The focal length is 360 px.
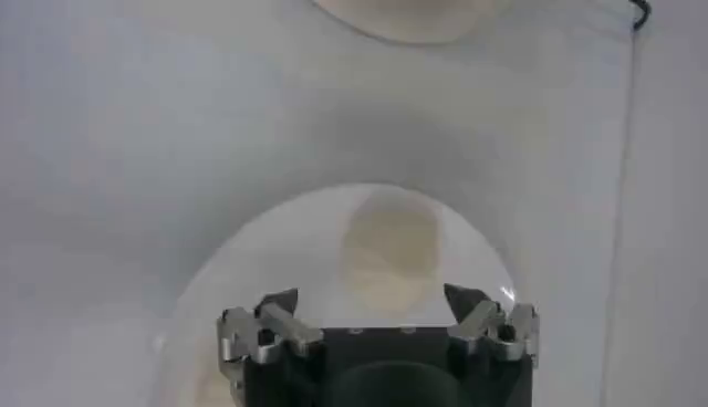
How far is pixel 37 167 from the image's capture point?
23.5 centimetres

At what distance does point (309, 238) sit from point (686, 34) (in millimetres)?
485

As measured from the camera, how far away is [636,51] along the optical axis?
1.427 ft

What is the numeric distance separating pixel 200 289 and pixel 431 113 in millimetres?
246

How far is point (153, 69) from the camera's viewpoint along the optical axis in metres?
0.26

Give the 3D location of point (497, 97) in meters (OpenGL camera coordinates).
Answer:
(0.142, 0.112, -0.362)

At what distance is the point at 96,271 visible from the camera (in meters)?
0.24

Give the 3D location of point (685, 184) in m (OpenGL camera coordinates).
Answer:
(0.365, 0.027, -0.396)

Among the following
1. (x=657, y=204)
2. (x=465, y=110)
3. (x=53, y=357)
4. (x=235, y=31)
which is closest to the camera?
(x=53, y=357)

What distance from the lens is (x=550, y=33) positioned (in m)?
0.39

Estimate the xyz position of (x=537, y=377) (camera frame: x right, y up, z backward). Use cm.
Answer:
(18.3, -17.1, -36.2)

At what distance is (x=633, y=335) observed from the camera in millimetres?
399

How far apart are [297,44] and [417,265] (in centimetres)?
21.2

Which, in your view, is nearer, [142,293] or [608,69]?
[142,293]

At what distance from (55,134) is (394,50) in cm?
26.8

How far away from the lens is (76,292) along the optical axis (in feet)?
0.78

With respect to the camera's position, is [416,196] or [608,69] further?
[608,69]

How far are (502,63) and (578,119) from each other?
0.11 m

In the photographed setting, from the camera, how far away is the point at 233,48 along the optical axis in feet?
0.92

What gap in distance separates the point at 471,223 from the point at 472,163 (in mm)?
59

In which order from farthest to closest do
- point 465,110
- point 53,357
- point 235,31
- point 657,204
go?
point 657,204, point 465,110, point 235,31, point 53,357

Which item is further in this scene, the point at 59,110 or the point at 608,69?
the point at 608,69

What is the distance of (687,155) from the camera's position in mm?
396
